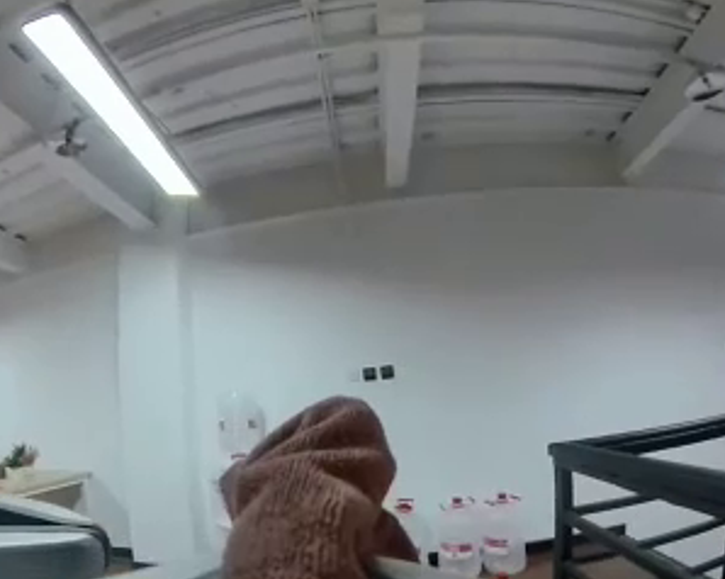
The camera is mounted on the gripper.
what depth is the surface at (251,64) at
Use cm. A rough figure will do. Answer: 172 centimetres
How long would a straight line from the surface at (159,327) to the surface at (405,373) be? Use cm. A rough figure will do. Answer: 167 centimetres
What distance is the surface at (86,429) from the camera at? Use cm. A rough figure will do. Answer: 217 centimetres
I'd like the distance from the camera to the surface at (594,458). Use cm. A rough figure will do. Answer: 82 centimetres
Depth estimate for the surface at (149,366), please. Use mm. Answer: 2163 millimetres
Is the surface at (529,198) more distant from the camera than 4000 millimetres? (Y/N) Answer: N
